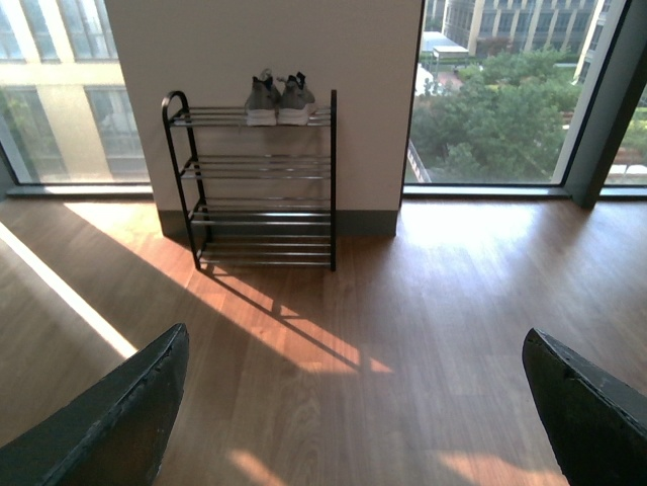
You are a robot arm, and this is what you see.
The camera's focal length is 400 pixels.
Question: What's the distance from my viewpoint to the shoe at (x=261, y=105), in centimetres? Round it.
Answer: About 111 centimetres.

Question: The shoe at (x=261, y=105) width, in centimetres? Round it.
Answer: roughly 9 centimetres

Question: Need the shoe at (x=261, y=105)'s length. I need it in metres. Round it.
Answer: Looks like 0.15 metres.

